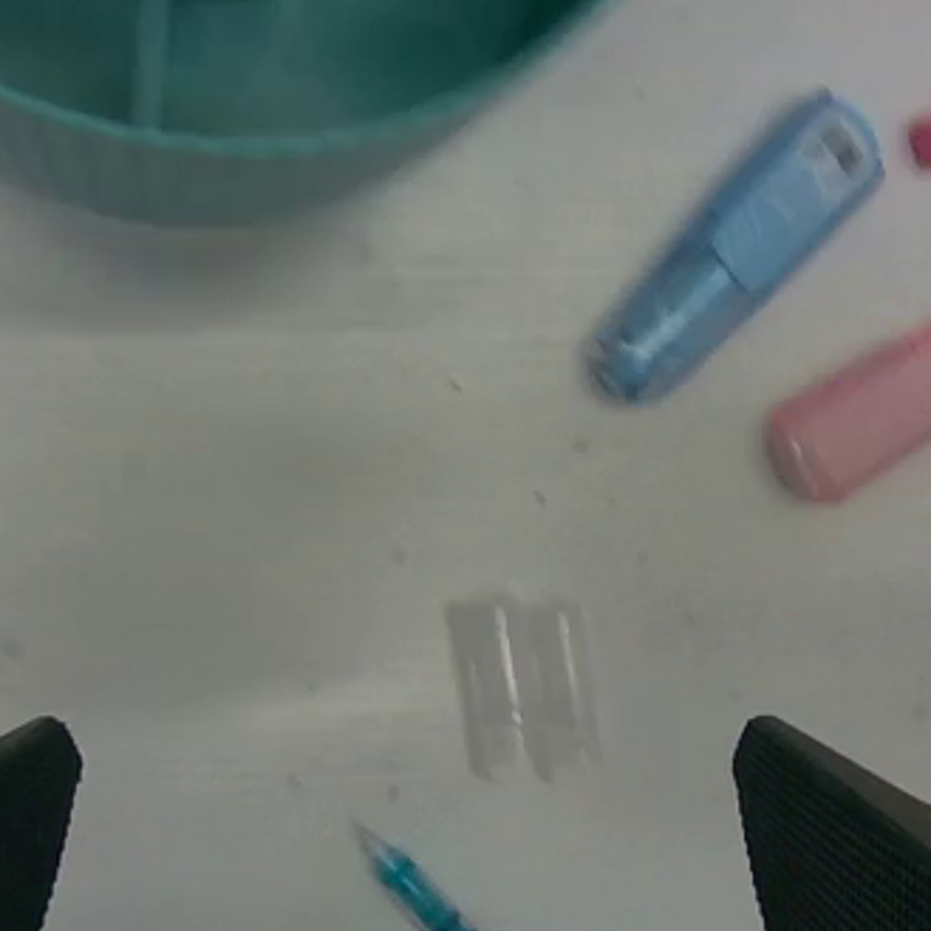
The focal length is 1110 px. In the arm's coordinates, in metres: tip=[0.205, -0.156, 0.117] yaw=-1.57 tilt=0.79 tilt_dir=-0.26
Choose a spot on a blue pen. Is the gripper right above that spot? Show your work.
Blue pen: pixel (417, 895)
Going straight down, the gripper lands at: (291, 689)
Offset right in the image ~ 0.029 m
Offset up in the image ~ -0.050 m
Image right, in the arm's axes = (cos(yaw), sin(yaw)) = (cos(-1.57), sin(-1.57)) = (0.001, -1.000)
Image up, in the arm's axes = (-sin(yaw), cos(yaw)) = (1.000, 0.001)
Move = offset right * image right + offset up * image up = 0.029 * (0.001, -1.000) + (-0.050) * (1.000, 0.001) = (-0.050, -0.029) m
Target = tip + move = (0.205, -0.156) + (-0.050, -0.029) = (0.155, -0.185) m
Distance to move = sqrt((-0.050)**2 + (-0.029)**2) = 0.058 m
Lined up (within 0.02 m)? 0.058 >= 0.02, so no
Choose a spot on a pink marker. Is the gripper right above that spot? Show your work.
Pink marker: pixel (839, 434)
Going straight down, the gripper lands at: (291, 689)
Offset right in the image ~ 0.128 m
Offset up in the image ~ 0.059 m
Image right, in the arm's axes = (cos(yaw), sin(yaw)) = (cos(-1.57), sin(-1.57)) = (0.001, -1.000)
Image up, in the arm's axes = (-sin(yaw), cos(yaw)) = (1.000, 0.001)
Move = offset right * image right + offset up * image up = 0.128 * (0.001, -1.000) + 0.059 * (1.000, 0.001) = (0.059, -0.128) m
Target = tip + move = (0.205, -0.156) + (0.059, -0.128) = (0.264, -0.284) m
Distance to move = sqrt(0.059**2 + (-0.128)**2) = 0.141 m
Lined up (within 0.02 m)? 0.141 >= 0.02, so no
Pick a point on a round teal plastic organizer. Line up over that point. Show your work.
Round teal plastic organizer: pixel (145, 74)
Going straight down, the gripper lands at: (291, 689)
Offset right in the image ~ -0.030 m
Offset up in the image ~ 0.120 m
Image right, in the arm's axes = (cos(yaw), sin(yaw)) = (cos(-1.57), sin(-1.57)) = (0.001, -1.000)
Image up, in the arm's axes = (-sin(yaw), cos(yaw)) = (1.000, 0.001)
Move = offset right * image right + offset up * image up = -0.030 * (0.001, -1.000) + 0.120 * (1.000, 0.001) = (0.120, 0.030) m
Target = tip + move = (0.205, -0.156) + (0.120, 0.030) = (0.325, -0.126) m
Distance to move = sqrt(0.120**2 + 0.030**2) = 0.124 m
Lined up before the move (within 0.02 m)? 0.124 >= 0.02, so no
